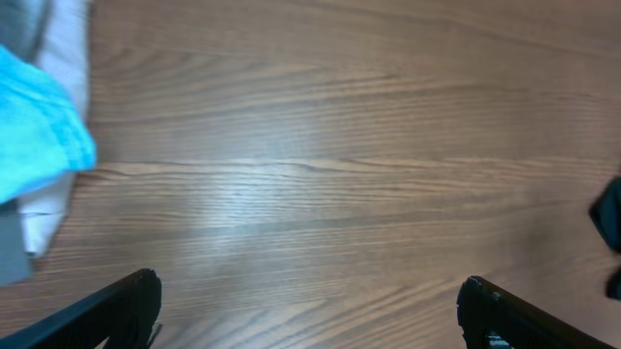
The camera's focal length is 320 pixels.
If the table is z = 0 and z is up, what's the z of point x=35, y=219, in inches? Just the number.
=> 1.6
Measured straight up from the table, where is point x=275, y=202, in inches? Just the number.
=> 0.0
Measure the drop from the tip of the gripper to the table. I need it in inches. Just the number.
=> 10.1
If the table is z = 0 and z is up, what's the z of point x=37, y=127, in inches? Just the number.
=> 4.4
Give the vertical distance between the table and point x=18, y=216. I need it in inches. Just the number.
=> 1.9
